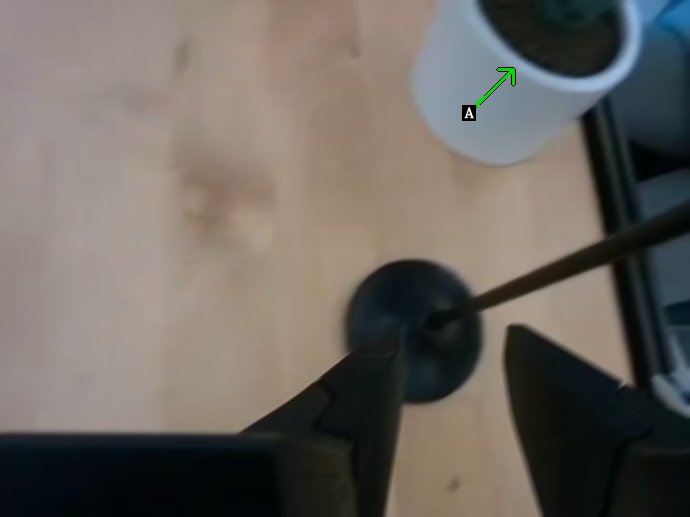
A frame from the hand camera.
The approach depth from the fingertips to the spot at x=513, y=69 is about 123 millimetres.
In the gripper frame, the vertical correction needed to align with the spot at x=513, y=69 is 66 millimetres up.
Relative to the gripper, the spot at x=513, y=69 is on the right.
